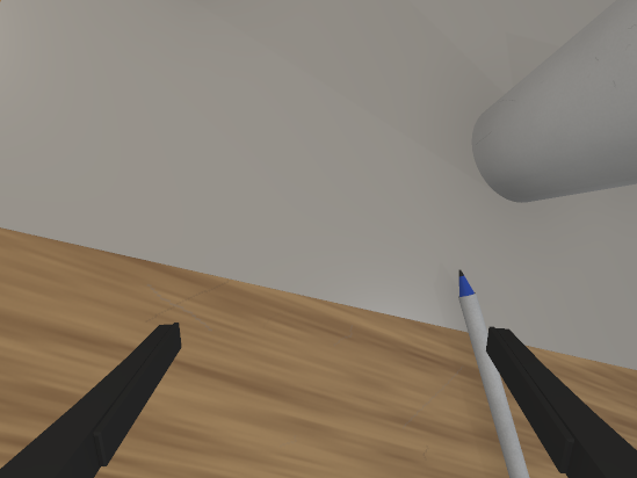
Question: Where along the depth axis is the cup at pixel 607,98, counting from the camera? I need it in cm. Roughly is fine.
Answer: 12 centimeters

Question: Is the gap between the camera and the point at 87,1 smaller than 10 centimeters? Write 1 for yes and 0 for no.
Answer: 0

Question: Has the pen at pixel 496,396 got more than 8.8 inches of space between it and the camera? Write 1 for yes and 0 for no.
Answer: 0

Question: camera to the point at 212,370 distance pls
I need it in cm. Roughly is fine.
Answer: 13 centimeters

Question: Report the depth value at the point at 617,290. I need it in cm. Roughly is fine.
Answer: 20 centimeters

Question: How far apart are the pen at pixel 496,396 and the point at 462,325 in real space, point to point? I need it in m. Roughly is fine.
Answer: 0.03 meters

